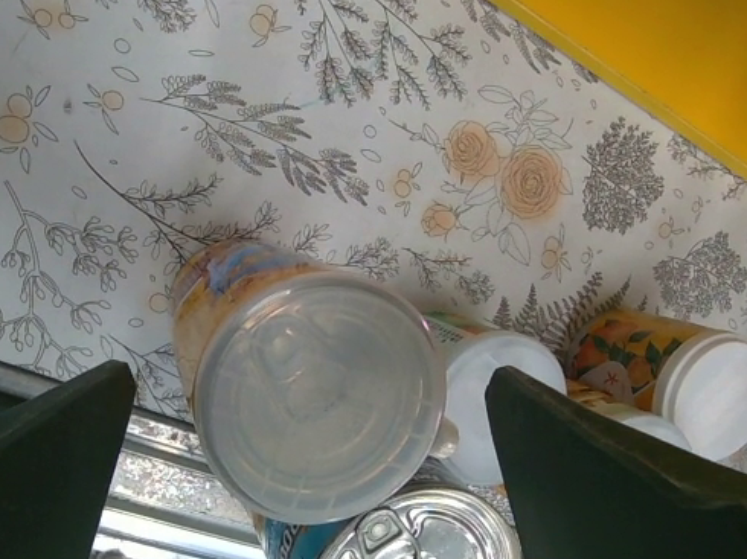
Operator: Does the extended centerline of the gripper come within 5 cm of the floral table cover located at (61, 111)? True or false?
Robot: False
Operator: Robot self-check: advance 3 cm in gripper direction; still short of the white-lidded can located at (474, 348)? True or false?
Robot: True
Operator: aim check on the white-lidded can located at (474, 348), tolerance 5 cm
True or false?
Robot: False
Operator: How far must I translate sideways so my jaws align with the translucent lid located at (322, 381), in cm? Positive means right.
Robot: 0.5
